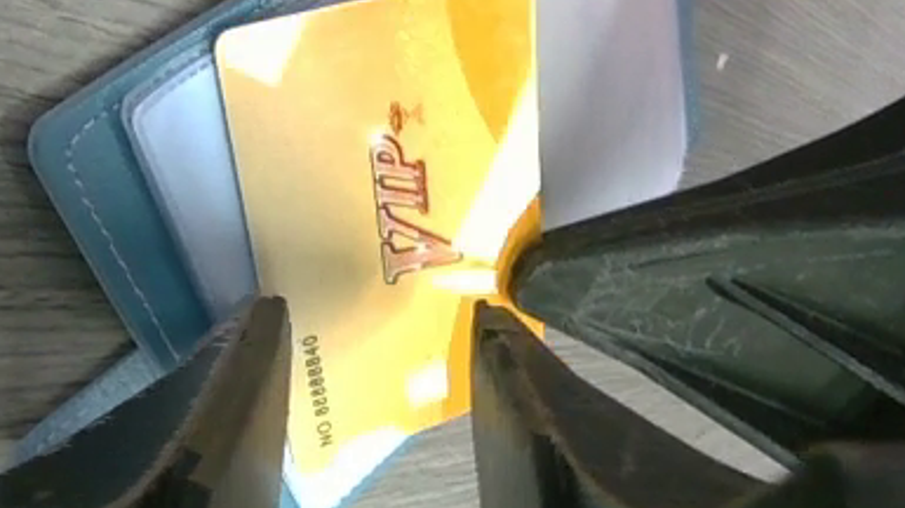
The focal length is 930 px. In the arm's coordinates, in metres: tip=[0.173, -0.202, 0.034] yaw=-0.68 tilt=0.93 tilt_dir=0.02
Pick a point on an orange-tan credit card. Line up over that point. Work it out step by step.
Orange-tan credit card: at (381, 114)
Where the gripper would land: (327, 306)
Offset right in the picture ≈ 0.010 m
Offset up in the picture ≈ 0.032 m
Picture right, in the arm's axes = (cos(yaw), sin(yaw)) = (cos(-0.68), sin(-0.68)) = (0.778, -0.629)
Picture up, in the arm's axes = (-sin(yaw), cos(yaw)) = (0.629, 0.778)
Move = offset right * picture right + offset up * picture up = 0.010 * (0.778, -0.629) + 0.032 * (0.629, 0.778) = (0.028, 0.019) m
Target = tip + move = (0.173, -0.202) + (0.028, 0.019) = (0.201, -0.183) m
Length of the move = sqrt(0.028^2 + 0.019^2) = 0.034 m
Lined up to begin with (within 0.02 m)? 0.034 >= 0.02, so no
